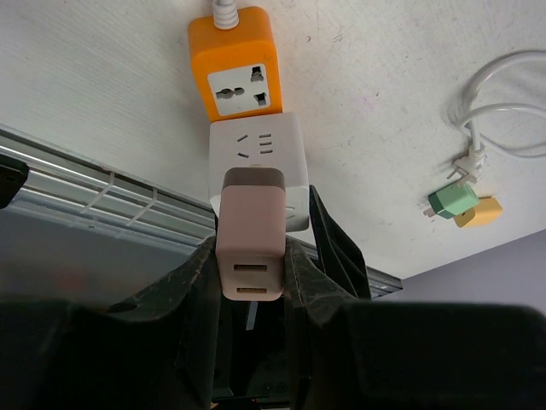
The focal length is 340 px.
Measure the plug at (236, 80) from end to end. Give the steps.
Real size ~ 5.2 cm
Edges: (229, 29), (241, 116)
Apparent size = sqrt((241 - 229)**2 + (116 - 29)**2) = 88 px
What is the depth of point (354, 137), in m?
0.31
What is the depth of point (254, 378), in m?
0.22
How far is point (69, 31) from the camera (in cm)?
18.7
